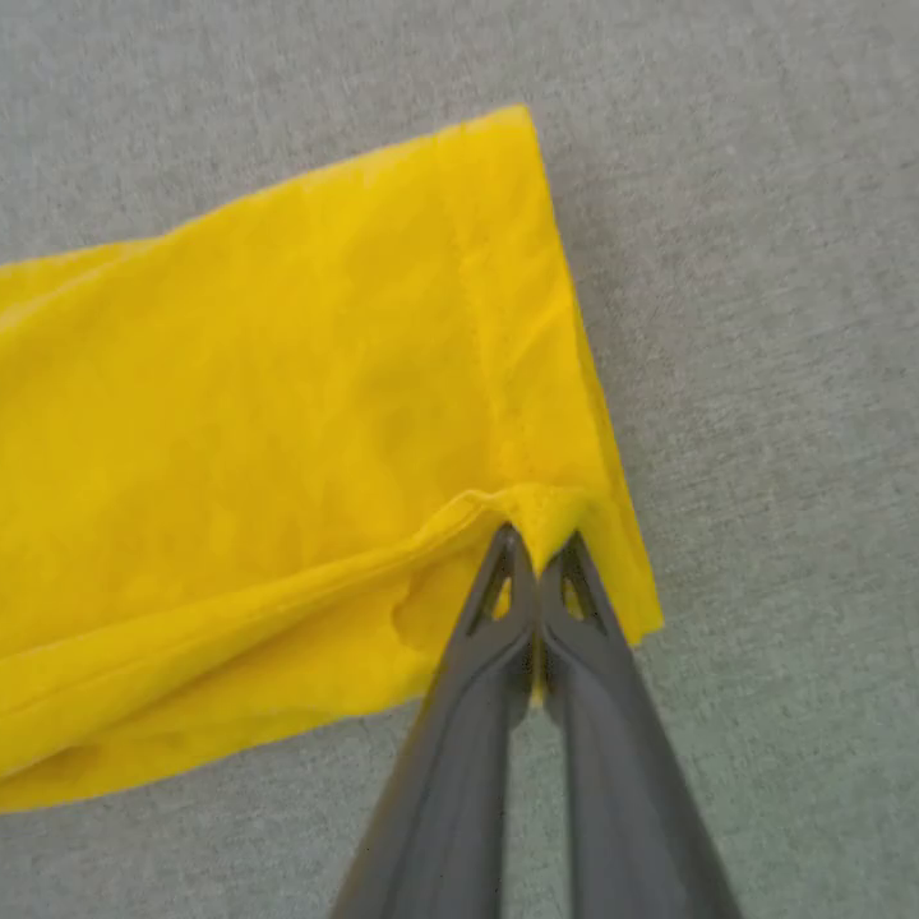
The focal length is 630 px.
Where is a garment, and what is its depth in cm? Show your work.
Pixel: (199, 435)
Opposite edges: (57, 255), (204, 761)
Apparent size = √((204 - 57)² + (761 - 255)²) = 527 px
True size ≈ 10.1 cm
Distance = focal length · true size / apparent size = 630 · 10.1 / 527 = 12.1 cm
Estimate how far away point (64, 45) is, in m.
0.146
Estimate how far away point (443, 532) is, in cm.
10.5
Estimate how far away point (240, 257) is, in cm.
11.4
